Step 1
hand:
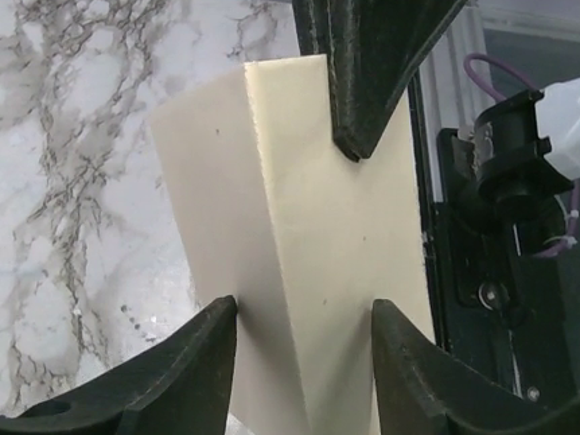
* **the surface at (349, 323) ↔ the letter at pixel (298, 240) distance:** 3 cm.
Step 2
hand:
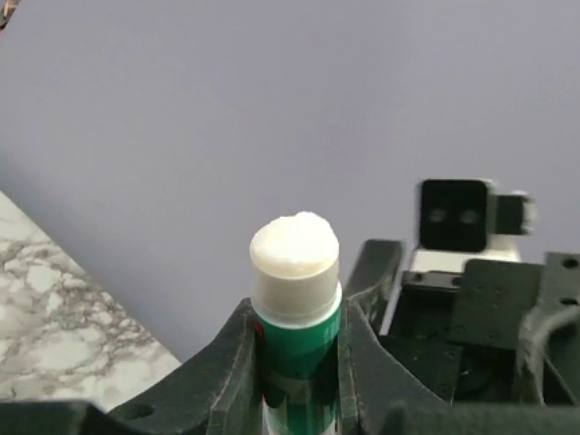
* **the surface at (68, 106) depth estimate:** 80 cm.
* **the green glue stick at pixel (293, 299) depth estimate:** 10 cm.
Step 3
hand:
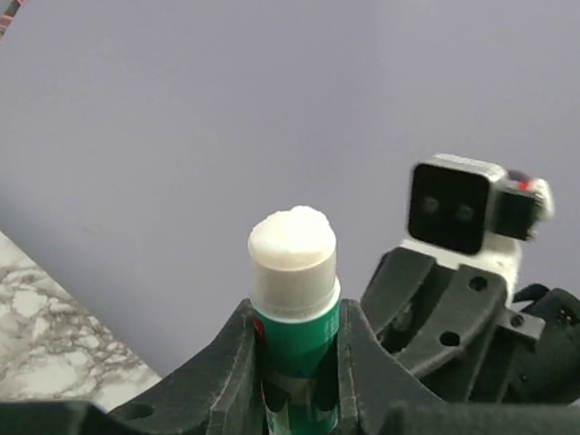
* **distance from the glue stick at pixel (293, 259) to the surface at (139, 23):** 73 cm.
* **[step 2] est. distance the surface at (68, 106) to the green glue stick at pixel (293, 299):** 79 cm.
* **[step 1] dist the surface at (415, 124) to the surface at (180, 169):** 47 cm.
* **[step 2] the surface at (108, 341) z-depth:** 73 cm.
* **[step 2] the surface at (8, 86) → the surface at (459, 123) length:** 66 cm.
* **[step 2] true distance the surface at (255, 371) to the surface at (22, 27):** 85 cm.
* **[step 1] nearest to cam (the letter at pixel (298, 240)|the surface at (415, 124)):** The letter at pixel (298, 240).
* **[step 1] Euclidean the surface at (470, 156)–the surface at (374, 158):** 46 cm.
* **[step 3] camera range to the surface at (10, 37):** 80 cm.
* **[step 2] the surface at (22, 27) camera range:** 80 cm.
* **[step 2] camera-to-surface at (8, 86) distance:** 83 cm.
